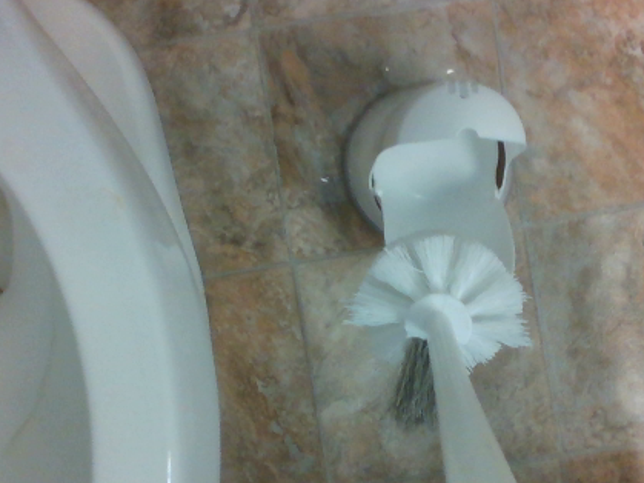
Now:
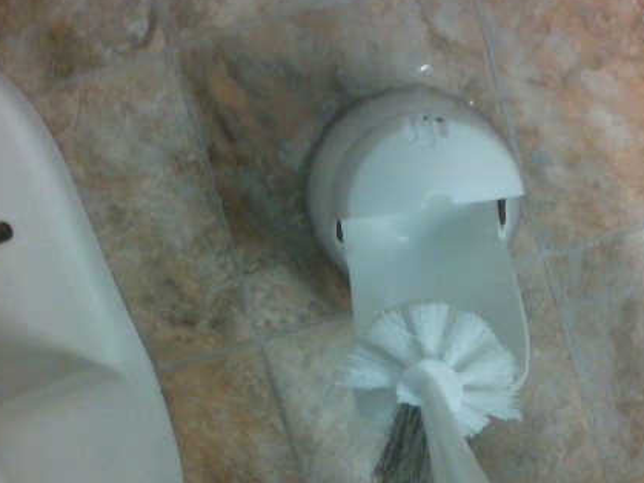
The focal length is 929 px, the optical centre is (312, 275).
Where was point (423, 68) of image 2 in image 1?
[448, 71]
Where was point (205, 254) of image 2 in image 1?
[257, 190]
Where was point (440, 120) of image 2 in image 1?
[472, 83]
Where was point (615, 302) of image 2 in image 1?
[574, 269]
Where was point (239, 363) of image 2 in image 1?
[273, 283]
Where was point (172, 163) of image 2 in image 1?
[242, 116]
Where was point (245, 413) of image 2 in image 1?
[272, 323]
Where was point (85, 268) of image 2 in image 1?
[164, 187]
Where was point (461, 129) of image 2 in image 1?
[488, 91]
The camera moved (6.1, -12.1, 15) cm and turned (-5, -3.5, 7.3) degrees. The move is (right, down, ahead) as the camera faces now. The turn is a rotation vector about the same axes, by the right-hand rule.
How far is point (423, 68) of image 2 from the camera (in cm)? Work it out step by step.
Match in image 1: (448, 71)
Lens distortion: small
Corrected for the turn = (448, 71) rotated by (5, 3.5, -7.3) degrees = (477, -38)
Shift in y = -38 - 68 = -106 px
Pixels from centre = -38 - 275 = -313 px
Depth = (focal length × move down - pixels from centre × move ahead) / shift = (929 × (-12.1) - (-313) × 15) / (-106) = (-11240.9 - (-4695)) / (-106) = -6545.9 / (-106) = 61.8 cm
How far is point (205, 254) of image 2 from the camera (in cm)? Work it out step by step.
Match in image 1: (257, 190)
Lens distortion: small
Corrected for the turn = (257, 190) rotated by (5, 3.5, -7.3) degrees = (298, 112)
Shift in y = 112 - 254 = -142 px
Pixels from centre = 112 - 275 = -163 px
Depth = (focal length × move down - pixels from centre × move ahead) / shift = (929 × (-12.1) - (-163) × 15) / (-142) = (-11240.9 - (-2445)) / (-142) = -8795.9 / (-142) = 61.9 cm
